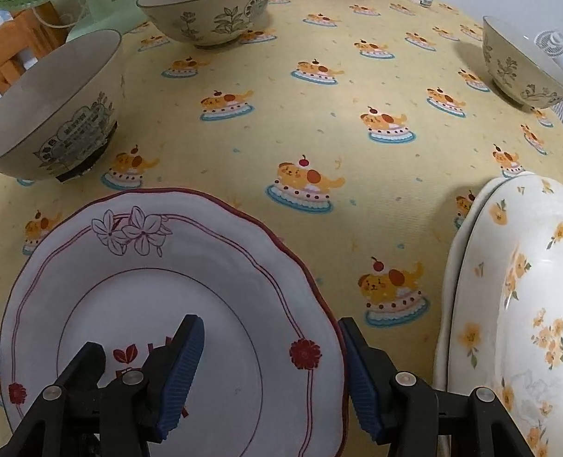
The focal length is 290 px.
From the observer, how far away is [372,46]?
0.235 metres

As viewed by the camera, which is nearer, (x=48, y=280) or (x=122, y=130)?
(x=48, y=280)

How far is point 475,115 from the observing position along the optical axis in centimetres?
19.8

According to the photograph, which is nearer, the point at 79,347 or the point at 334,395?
the point at 334,395

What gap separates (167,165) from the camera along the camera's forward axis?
0.169 m

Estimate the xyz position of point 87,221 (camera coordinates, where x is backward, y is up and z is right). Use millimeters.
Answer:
(-120, 5, -97)

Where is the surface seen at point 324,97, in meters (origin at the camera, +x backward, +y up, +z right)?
(-0.195, 0.097, 0.032)

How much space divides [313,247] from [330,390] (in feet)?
0.242

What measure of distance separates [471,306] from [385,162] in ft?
0.348

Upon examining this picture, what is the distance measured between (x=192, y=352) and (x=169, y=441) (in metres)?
0.057

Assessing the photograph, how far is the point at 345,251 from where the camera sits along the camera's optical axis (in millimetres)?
145

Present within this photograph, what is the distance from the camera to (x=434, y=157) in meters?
0.174

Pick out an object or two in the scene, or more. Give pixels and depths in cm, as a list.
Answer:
- grey bowl (53, 104): 15.4 cm

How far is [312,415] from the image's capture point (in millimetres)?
89

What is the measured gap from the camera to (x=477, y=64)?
24.4 centimetres

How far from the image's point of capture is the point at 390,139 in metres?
0.178

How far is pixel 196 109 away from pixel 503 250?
0.209 meters

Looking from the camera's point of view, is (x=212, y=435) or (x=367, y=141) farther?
(x=367, y=141)
